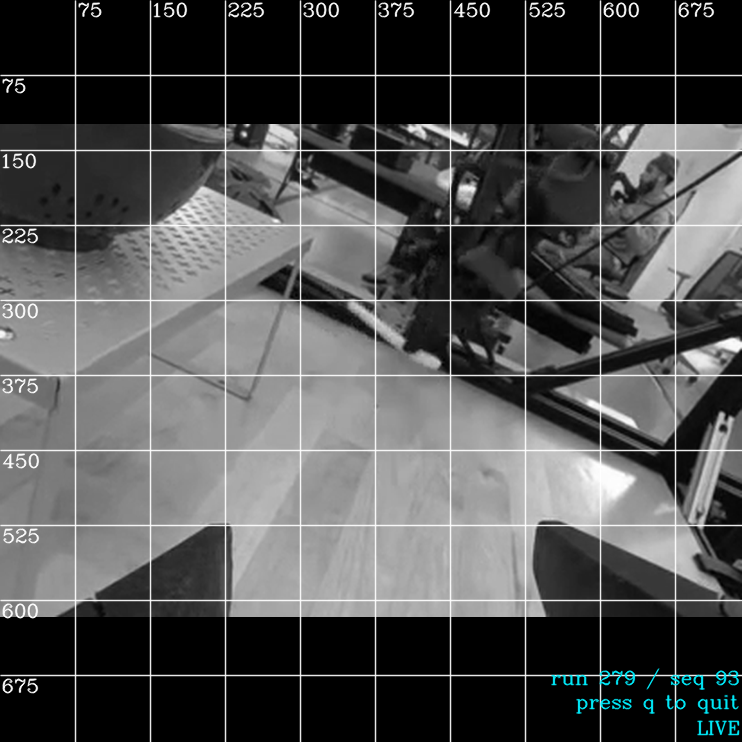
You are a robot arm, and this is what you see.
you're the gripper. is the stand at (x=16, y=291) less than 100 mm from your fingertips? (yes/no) No.
